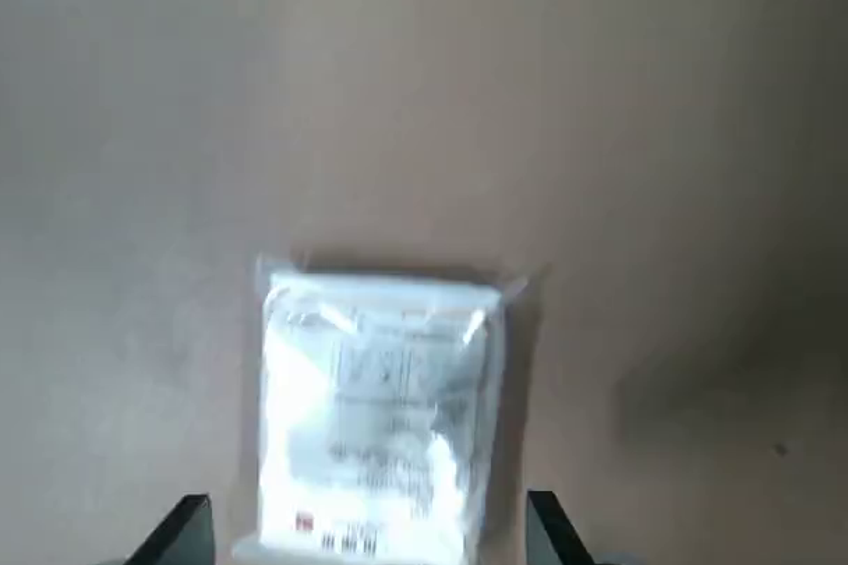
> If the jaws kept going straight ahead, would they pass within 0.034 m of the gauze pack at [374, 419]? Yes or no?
Yes
